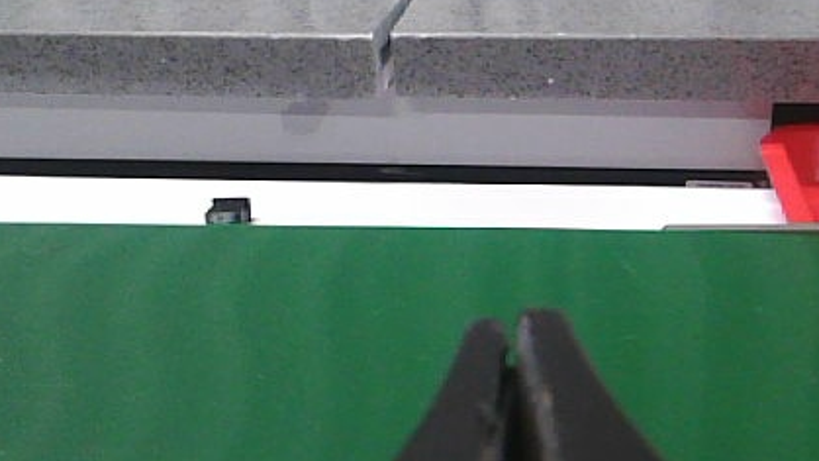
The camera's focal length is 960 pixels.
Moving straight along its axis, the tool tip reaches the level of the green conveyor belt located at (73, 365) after 17 centimeters.
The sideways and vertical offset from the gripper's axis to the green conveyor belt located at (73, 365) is 14 centimeters to the left and 11 centimeters down.
